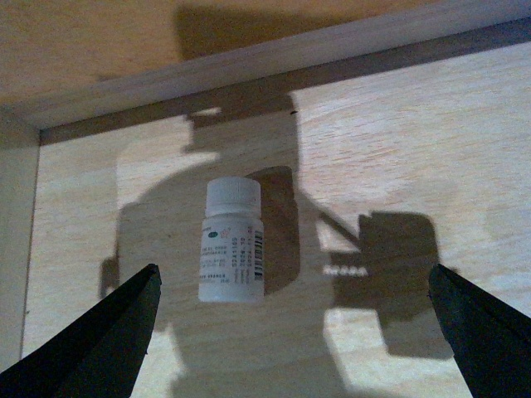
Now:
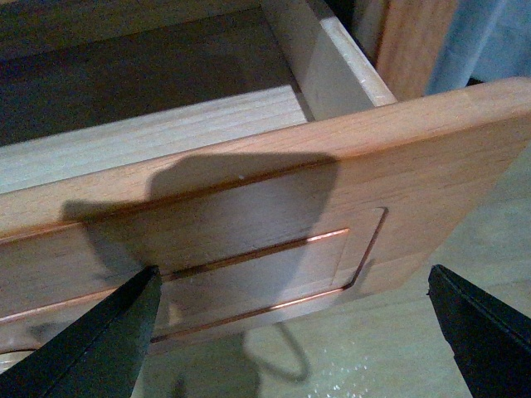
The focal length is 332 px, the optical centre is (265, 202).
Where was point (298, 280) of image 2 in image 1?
out of view
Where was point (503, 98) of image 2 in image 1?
out of view
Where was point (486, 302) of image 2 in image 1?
on the gripper
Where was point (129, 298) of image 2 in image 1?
on the gripper
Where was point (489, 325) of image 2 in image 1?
on the gripper
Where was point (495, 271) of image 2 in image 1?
out of view
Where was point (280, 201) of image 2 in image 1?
out of view
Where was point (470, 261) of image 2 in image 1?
out of view
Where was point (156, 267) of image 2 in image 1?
on the gripper
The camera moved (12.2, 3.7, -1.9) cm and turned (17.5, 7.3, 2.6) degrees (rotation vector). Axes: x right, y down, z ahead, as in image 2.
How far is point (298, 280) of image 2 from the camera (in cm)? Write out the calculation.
In image 1: out of view, so can't triangulate
Depth by eye: about 13.9 cm
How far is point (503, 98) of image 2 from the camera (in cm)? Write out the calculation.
In image 1: out of view, so can't triangulate
Depth by eye: about 8.4 cm
